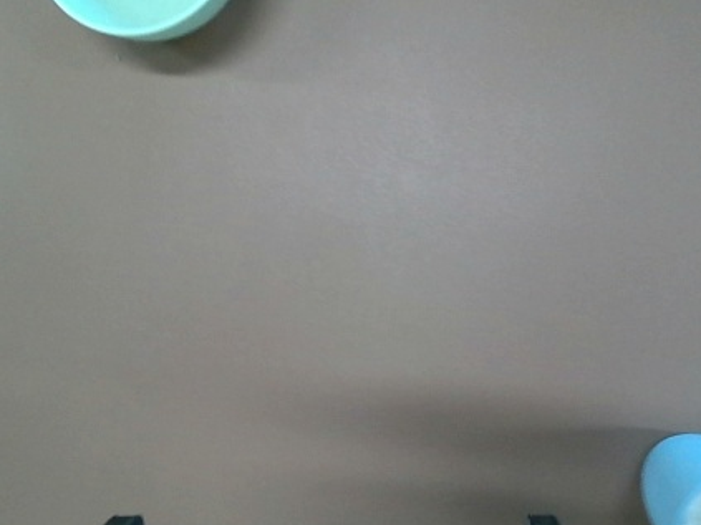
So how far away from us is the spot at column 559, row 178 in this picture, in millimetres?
The camera is 398 millimetres from the spot at column 559, row 178.
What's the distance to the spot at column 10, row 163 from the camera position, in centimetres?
46.8 centimetres.
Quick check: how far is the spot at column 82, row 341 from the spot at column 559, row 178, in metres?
It's about 0.343 metres.
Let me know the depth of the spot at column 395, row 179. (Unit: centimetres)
The depth is 41.7 centimetres.
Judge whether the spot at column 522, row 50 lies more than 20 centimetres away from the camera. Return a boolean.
True
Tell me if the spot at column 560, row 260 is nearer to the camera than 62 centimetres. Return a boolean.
True
